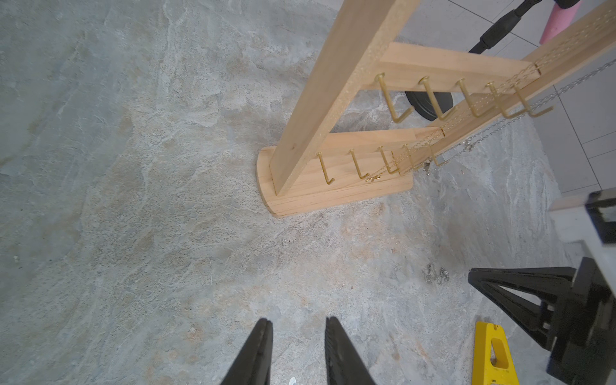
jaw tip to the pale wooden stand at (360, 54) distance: 122 millimeters
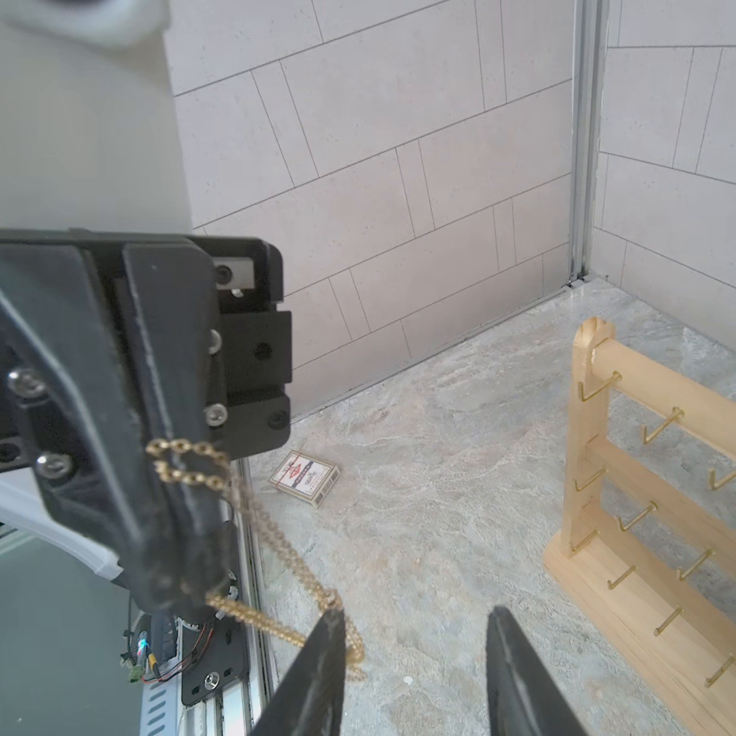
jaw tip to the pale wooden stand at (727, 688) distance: 354 millimeters
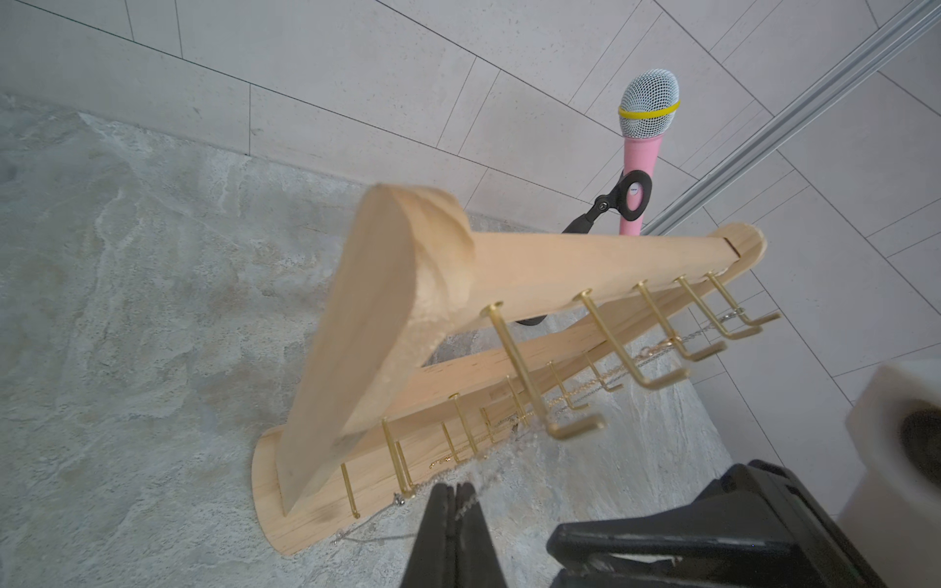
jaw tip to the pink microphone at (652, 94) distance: 352 millimeters
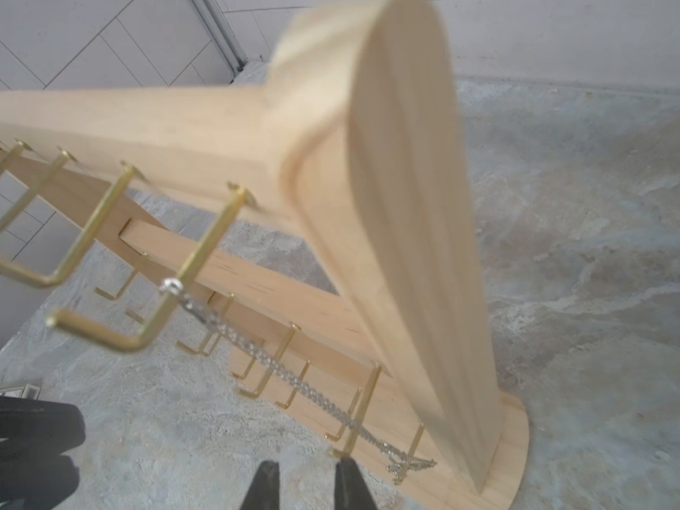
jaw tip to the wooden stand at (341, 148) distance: 81 millimeters
